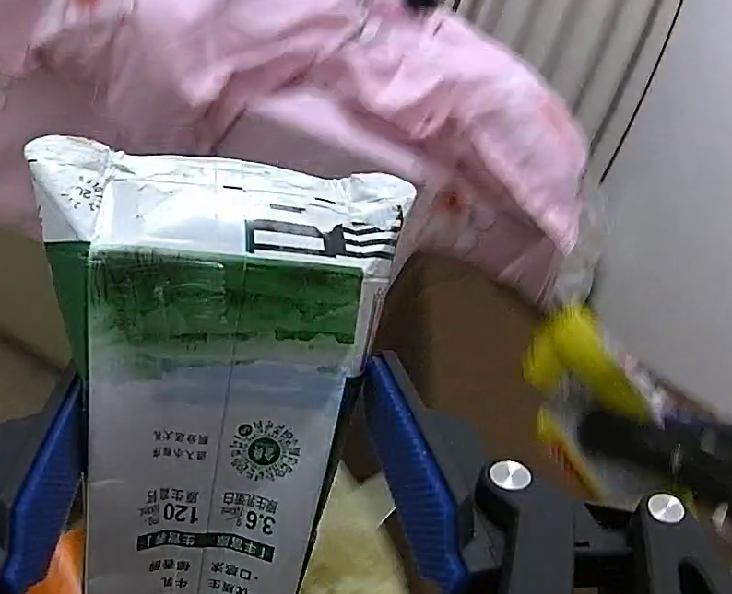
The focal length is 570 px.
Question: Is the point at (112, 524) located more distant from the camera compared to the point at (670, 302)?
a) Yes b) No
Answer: b) No

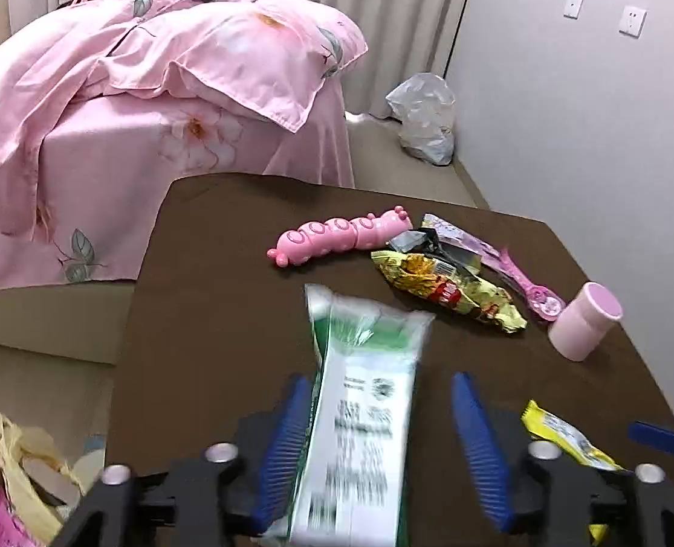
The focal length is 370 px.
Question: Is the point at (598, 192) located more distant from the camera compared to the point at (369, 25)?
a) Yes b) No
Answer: b) No

